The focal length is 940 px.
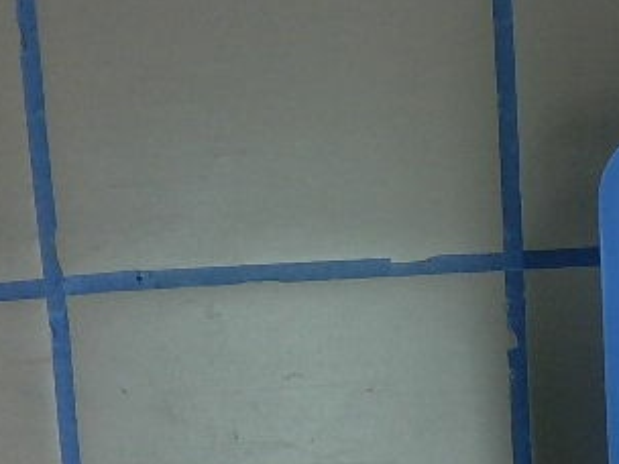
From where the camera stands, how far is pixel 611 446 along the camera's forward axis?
1.475 ft

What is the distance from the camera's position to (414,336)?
49.3cm

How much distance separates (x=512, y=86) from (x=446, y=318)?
0.410 feet

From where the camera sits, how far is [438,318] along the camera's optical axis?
49.1 centimetres

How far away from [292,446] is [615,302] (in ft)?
0.617

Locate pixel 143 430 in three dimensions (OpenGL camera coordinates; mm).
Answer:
(-87, -106, -519)

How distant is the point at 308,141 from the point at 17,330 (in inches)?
7.25

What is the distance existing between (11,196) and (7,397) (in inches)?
4.23

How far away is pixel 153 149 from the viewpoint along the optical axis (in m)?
0.507

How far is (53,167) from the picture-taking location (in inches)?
20.30

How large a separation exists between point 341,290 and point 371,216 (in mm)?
42

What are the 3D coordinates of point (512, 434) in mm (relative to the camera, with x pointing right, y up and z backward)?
(107, -108, -489)

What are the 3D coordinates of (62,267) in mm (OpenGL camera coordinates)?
(-128, -19, -519)

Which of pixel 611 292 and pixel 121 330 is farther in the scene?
pixel 121 330

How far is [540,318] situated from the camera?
0.483 meters

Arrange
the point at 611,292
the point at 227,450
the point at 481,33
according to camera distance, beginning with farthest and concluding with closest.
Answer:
the point at 227,450, the point at 481,33, the point at 611,292

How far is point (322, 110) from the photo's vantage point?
493 millimetres

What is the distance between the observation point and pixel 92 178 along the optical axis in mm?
513

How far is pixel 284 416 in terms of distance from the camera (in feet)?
1.663

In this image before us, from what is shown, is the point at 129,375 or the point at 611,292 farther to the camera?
the point at 129,375

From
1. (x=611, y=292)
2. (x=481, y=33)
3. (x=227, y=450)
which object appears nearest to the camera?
(x=611, y=292)

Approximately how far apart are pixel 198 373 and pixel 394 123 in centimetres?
16.8

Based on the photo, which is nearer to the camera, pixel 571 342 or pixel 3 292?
pixel 571 342
